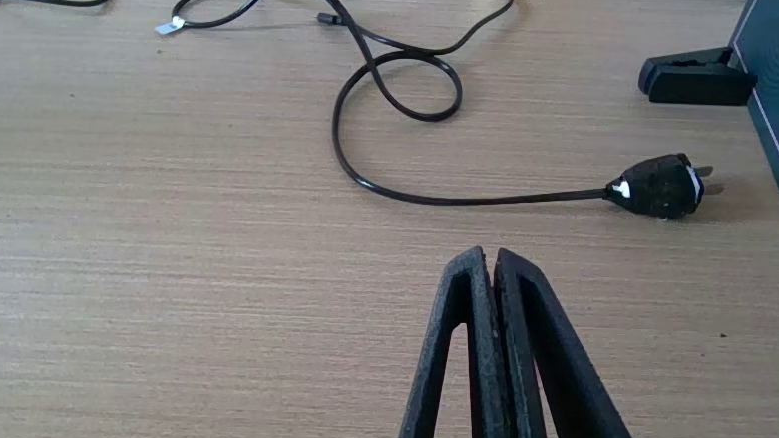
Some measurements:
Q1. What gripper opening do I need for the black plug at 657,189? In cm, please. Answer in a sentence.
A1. I'd put it at 3.3 cm.

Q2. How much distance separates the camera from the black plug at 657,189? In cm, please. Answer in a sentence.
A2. It's about 34.4 cm away.

